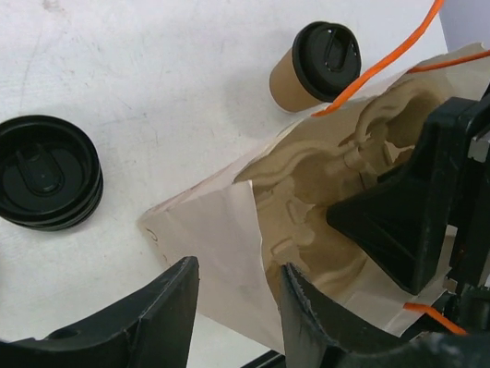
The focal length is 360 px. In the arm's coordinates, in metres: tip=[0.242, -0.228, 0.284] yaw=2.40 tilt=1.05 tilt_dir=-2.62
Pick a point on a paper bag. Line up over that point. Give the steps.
Paper bag: at (216, 240)
Going straight down, the gripper lands at: (129, 260)
Error right in the picture ≈ 0.012 m
Error up in the picture ≈ 0.014 m
Picture right, in the arm's axes = (cos(yaw), sin(yaw)) = (cos(2.40), sin(2.40)) = (-0.737, 0.675)
Picture up, in the arm's axes = (-sin(yaw), cos(yaw)) = (-0.675, -0.737)
Move = error right · picture right + error up · picture up = 0.012 · (-0.737, 0.675) + 0.014 · (-0.675, -0.737) = (-0.018, -0.002) m
Target = tip + move = (0.242, -0.228) + (-0.018, -0.002) = (0.224, -0.230) m
Length of the move = √((-0.018)² + (-0.002)²) = 0.018 m
Lined up to begin with (within 0.02 m)? 0.018 < 0.02, so yes
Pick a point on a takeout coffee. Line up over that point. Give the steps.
Takeout coffee: at (316, 65)
Going straight down, the gripper lands at: (129, 260)
Error right in the picture ≈ 0.162 m
Error up in the picture ≈ 0.205 m
Picture right, in the arm's axes = (cos(yaw), sin(yaw)) = (cos(2.40), sin(2.40)) = (-0.737, 0.675)
Picture up, in the arm's axes = (-sin(yaw), cos(yaw)) = (-0.675, -0.737)
Move = error right · picture right + error up · picture up = 0.162 · (-0.737, 0.675) + 0.205 · (-0.675, -0.737) = (-0.258, -0.042) m
Target = tip + move = (0.242, -0.228) + (-0.258, -0.042) = (-0.016, -0.270) m
Length of the move = √((-0.258)² + (-0.042)²) = 0.261 m
Lined up to begin with (within 0.02 m)? 0.261 ≥ 0.02, so no
